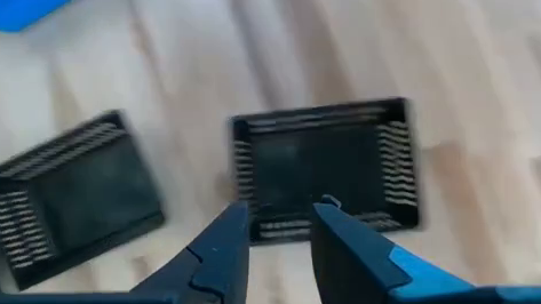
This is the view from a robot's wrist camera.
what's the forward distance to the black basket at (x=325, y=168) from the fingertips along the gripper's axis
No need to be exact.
241 millimeters ahead.

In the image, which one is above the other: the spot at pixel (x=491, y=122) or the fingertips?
In the image, the spot at pixel (x=491, y=122) is above the fingertips.

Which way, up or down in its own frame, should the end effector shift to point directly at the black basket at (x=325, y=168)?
It's down in the gripper's frame.

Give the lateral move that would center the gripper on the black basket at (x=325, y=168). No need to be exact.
About 67 millimeters right, I think.

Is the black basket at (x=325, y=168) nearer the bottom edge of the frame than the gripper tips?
No.

